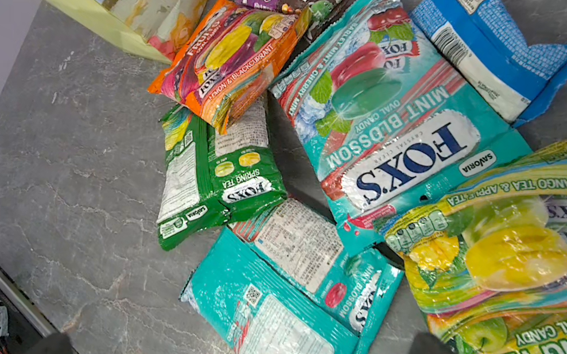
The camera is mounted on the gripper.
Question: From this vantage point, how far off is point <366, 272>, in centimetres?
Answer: 29.5 cm

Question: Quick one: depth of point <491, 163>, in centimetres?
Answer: 28.3 cm

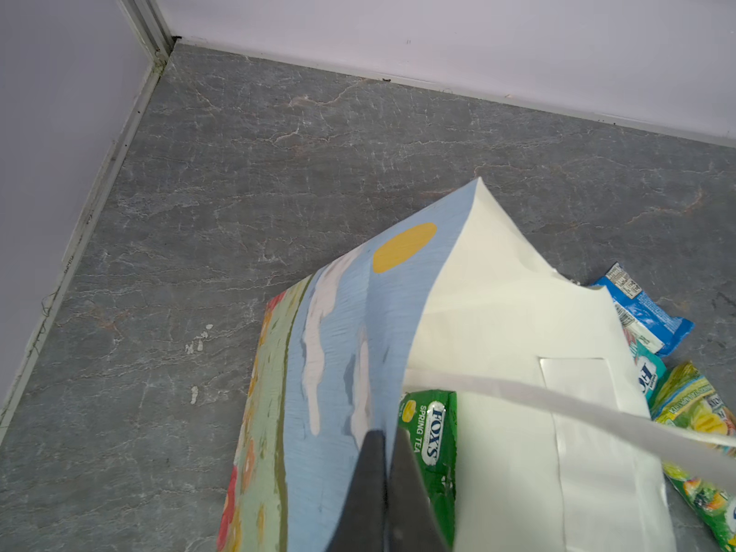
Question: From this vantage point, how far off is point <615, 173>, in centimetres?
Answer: 48.9 cm

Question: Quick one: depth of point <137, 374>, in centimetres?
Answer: 34.0 cm

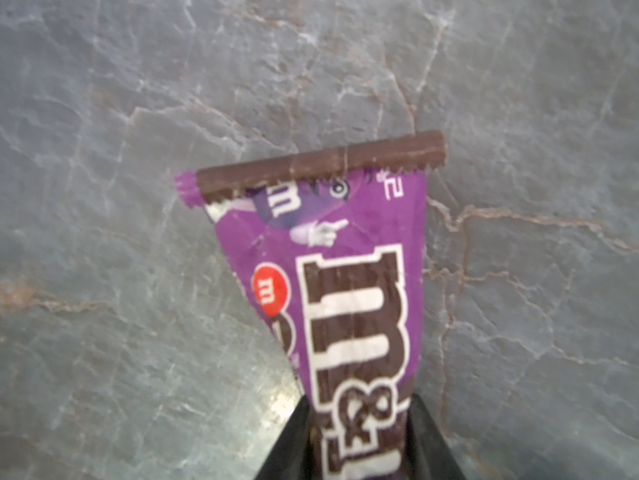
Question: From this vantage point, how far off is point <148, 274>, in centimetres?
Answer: 10.9 cm

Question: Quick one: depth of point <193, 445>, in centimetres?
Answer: 11.2 cm

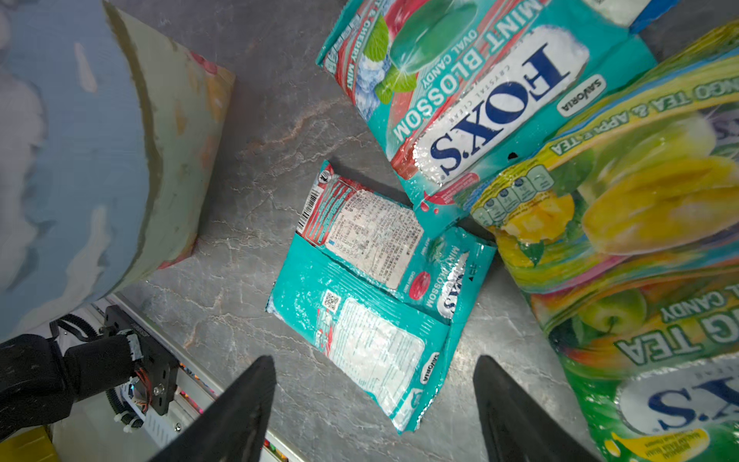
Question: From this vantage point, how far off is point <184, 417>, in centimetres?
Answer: 31.1 cm

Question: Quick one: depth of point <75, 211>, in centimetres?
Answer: 13.2 cm

